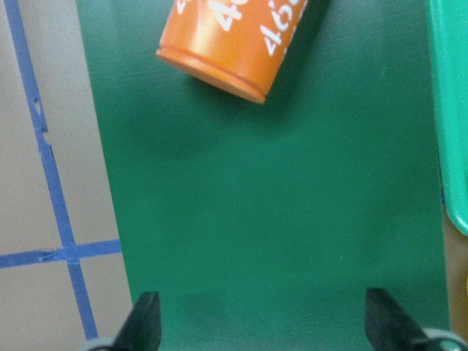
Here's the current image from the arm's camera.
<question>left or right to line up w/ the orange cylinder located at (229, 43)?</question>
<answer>Left</answer>
